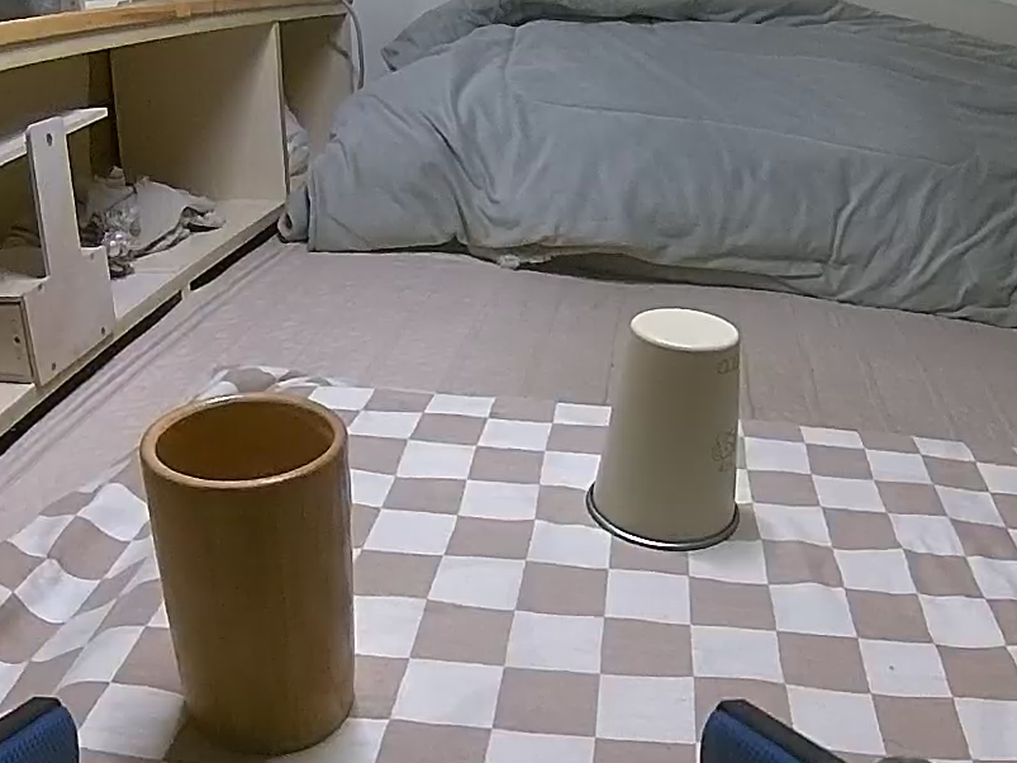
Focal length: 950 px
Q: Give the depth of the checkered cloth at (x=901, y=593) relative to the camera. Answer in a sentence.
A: Its depth is about 41.6 centimetres.
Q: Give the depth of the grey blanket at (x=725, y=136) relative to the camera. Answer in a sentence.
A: Its depth is about 104.6 centimetres.
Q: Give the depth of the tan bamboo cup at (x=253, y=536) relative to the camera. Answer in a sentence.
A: Its depth is about 30.0 centimetres.
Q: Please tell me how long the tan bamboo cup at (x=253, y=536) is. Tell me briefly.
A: Around 13.5 centimetres, longest side.
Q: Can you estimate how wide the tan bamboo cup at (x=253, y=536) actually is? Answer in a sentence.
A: That'd be about 6.6 centimetres.
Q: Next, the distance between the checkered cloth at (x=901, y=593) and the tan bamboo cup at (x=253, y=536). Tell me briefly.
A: 31.9 centimetres
